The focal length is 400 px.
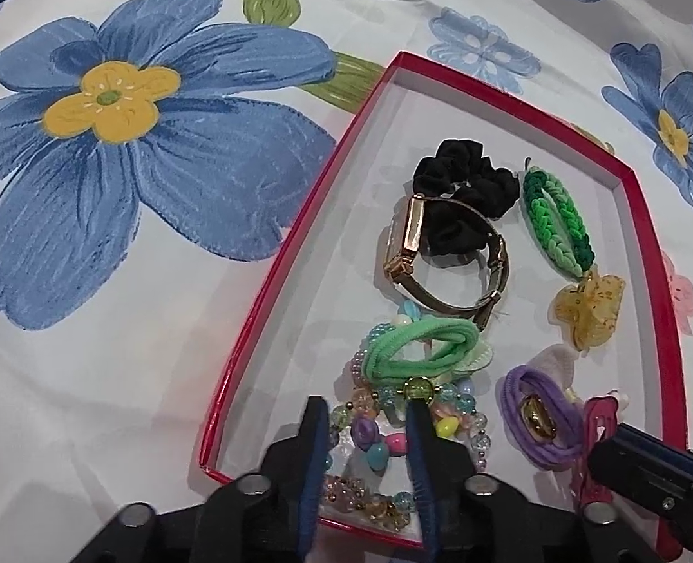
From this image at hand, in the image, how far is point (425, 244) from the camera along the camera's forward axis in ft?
0.637

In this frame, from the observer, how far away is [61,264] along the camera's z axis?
135mm

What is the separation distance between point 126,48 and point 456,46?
0.903 feet

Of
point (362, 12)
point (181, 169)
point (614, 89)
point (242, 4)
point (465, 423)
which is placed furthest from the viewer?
point (614, 89)

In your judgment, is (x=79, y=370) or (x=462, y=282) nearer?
(x=79, y=370)

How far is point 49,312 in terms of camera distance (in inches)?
4.88

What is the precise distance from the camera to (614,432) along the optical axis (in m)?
0.124

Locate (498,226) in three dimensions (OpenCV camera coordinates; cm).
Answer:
(8.7, -3.3, 21.6)

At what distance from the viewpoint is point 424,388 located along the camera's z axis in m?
0.141

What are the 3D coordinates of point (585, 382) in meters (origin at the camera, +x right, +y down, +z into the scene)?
(0.123, 0.050, 0.173)

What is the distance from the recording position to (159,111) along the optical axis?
18.9 centimetres

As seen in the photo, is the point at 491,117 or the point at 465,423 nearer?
the point at 465,423

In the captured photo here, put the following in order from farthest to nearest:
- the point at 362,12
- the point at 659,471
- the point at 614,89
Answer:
the point at 614,89 → the point at 362,12 → the point at 659,471

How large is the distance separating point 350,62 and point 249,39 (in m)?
0.073

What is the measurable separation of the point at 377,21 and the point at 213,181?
0.756 feet

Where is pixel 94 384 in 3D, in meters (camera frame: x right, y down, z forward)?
(-0.090, 0.035, 0.117)

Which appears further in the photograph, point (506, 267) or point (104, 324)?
point (506, 267)

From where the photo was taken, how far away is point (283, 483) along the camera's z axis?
79 mm

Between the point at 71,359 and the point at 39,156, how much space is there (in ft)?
0.390

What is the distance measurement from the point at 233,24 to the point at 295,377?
0.253m

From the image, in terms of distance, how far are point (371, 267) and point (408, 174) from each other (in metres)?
0.071

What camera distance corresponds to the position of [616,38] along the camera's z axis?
1.118 feet

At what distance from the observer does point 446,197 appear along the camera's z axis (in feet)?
0.653
